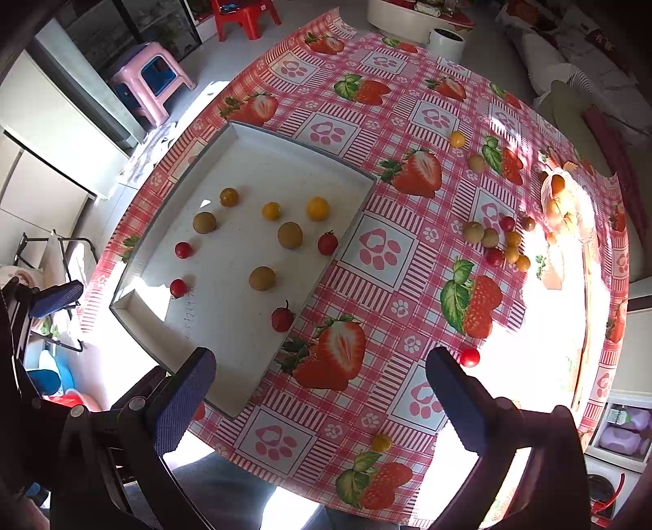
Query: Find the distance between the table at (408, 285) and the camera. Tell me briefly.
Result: The depth is 25.6 cm.
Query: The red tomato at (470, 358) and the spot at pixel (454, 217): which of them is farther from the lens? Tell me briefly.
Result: The spot at pixel (454, 217) is deeper.
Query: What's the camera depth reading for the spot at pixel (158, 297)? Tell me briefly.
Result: Depth: 25.8 cm.
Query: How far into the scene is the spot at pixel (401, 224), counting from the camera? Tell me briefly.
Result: Looks like 26.7 cm.
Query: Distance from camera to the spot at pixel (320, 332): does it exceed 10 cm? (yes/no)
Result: yes
